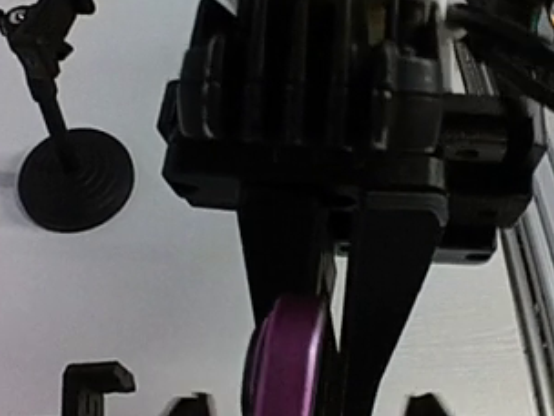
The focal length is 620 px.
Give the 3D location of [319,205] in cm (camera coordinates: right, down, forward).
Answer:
(1.0, -0.1, 15.0)

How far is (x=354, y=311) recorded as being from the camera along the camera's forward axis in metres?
0.15

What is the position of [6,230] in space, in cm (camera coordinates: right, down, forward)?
(-24.8, 2.7, 53.6)

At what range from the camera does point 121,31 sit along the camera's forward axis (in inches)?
27.17

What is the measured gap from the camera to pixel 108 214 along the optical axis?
544 mm

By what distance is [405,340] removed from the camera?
19.09 inches

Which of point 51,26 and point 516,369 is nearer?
point 51,26

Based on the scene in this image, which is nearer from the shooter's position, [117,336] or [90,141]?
[117,336]

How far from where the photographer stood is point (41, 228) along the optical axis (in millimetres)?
539

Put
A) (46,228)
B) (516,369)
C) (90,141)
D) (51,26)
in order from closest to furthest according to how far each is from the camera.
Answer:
(51,26) → (516,369) → (46,228) → (90,141)

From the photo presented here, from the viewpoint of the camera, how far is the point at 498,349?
1.570 feet

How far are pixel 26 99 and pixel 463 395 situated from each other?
51.8 centimetres

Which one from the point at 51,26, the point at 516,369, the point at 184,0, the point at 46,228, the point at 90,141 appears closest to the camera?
the point at 51,26

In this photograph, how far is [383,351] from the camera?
0.481ft

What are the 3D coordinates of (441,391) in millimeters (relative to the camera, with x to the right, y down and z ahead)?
(126, 146, 460)

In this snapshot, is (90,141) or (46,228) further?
(90,141)

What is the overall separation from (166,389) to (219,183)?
1.146ft

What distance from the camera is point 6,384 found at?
0.46 meters

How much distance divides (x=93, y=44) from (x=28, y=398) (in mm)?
407

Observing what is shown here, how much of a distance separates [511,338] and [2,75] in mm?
589

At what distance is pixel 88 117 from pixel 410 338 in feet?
1.25

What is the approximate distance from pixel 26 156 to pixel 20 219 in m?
0.08

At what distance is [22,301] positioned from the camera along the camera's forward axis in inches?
19.58
